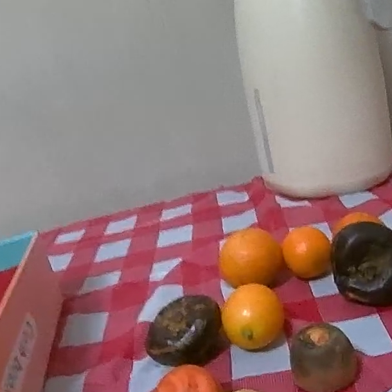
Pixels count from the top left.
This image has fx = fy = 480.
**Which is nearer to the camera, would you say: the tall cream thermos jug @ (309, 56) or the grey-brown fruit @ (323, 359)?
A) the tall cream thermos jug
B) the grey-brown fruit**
B)

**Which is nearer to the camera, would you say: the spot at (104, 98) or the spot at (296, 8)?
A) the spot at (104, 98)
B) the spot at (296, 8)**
B)

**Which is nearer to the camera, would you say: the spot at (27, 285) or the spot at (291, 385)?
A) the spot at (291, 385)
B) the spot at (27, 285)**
A)

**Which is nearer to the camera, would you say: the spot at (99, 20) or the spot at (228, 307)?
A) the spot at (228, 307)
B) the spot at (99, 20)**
A)

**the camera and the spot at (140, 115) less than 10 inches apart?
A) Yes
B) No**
B)

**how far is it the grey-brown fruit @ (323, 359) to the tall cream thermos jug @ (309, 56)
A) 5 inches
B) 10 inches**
B)

